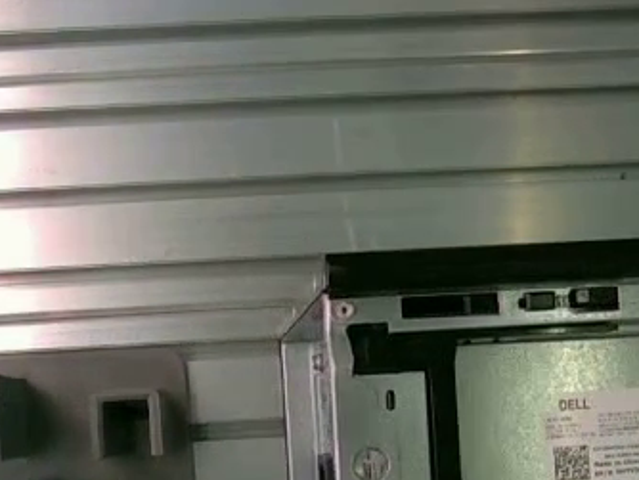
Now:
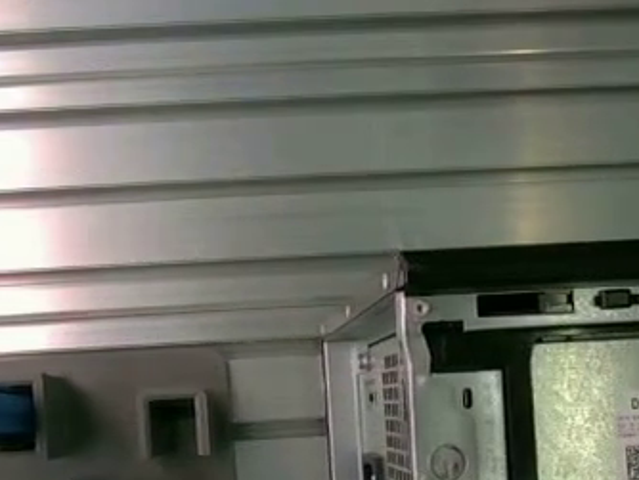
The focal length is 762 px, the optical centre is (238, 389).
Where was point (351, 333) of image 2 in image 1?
[303, 334]
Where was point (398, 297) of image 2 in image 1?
[325, 299]
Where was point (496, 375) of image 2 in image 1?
[419, 377]
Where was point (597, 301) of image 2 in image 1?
[522, 303]
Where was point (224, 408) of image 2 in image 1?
[182, 409]
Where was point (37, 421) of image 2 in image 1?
out of view
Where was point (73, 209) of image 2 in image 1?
[33, 211]
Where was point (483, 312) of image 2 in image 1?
[407, 314]
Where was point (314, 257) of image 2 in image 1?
[273, 258]
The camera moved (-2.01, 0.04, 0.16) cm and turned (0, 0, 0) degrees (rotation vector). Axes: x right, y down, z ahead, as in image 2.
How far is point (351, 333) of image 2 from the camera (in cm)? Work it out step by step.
Same point in image 1: (303, 334)
Lens distortion: small
Corrected for the turn = (303, 334) rotated by (0, 0, 0) degrees = (303, 334)
Shift in x = 303 − 351 = -48 px
Pixels from centre = 303 − 238 = 65 px
Depth = (focal length × move right − pixels from centre × move ahead) ÷ shift = (762 × (-2.01) − 65 × 0.16) ÷ (-48) = (-1531.62 − 10.4) ÷ (-48) = -1542.02 ÷ (-48) = 32.1 cm
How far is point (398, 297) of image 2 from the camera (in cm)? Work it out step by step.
Same point in image 1: (325, 299)
Lens distortion: small
Corrected for the turn = (325, 299) rotated by (0, 0, 0) degrees = (325, 299)
Shift in x = 325 − 398 = -73 px
Pixels from centre = 325 − 238 = 87 px
Depth = (focal length × move right − pixels from centre × move ahead) ÷ shift = (762 × (-2.01) − 87 × 0.16) ÷ (-73) = (-1531.62 − 13.92) ÷ (-73) = -1545.54 ÷ (-73) = 21.2 cm
